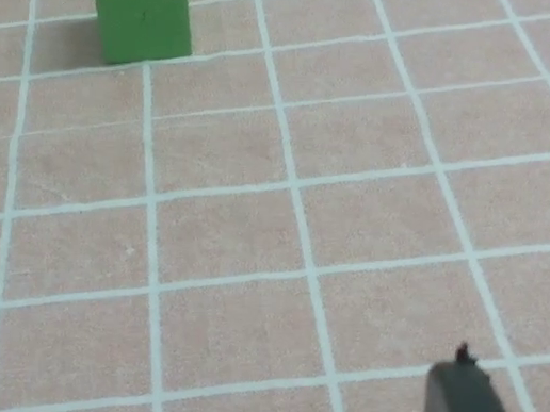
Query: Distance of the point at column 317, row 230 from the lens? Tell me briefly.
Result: Roughly 30.8 centimetres from the viewpoint.
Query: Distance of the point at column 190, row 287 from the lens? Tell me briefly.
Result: Roughly 29.2 centimetres from the viewpoint.
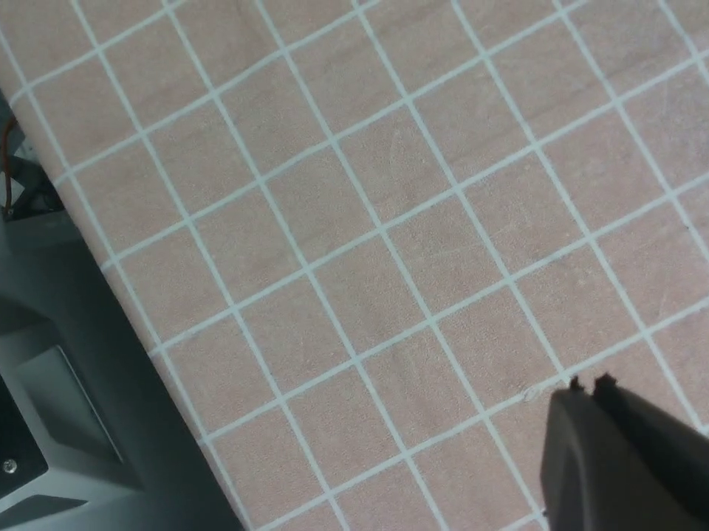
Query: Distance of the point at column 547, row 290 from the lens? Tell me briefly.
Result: Roughly 30.9 centimetres from the viewpoint.
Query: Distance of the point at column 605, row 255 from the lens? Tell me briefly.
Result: Roughly 30.9 centimetres from the viewpoint.
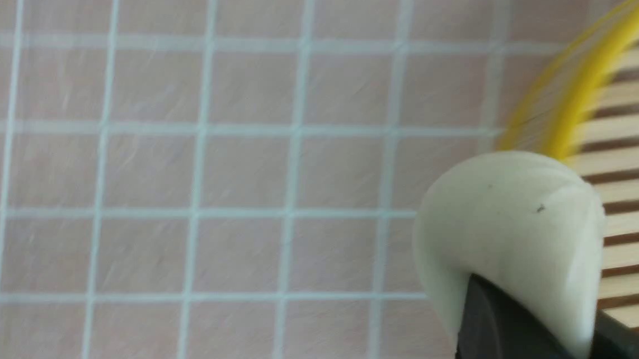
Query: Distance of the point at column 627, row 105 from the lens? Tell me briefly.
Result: Roughly 22.6 centimetres from the viewpoint.
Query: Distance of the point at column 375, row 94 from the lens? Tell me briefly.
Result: Roughly 24.7 centimetres from the viewpoint.
